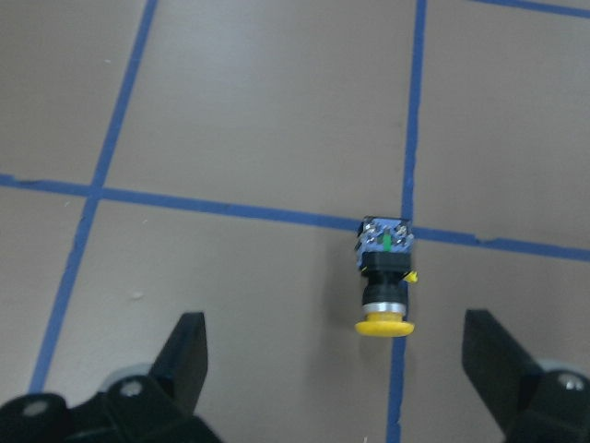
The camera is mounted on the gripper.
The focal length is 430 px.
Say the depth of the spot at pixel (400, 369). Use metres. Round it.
About 0.30 metres.
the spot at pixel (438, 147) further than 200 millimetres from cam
Yes
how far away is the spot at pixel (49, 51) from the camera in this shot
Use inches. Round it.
Close to 14 inches.
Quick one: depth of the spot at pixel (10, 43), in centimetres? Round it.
Somewhere near 36 centimetres.
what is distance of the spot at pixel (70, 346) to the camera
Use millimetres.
292 millimetres from the camera.
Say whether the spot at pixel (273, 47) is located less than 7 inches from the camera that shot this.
No
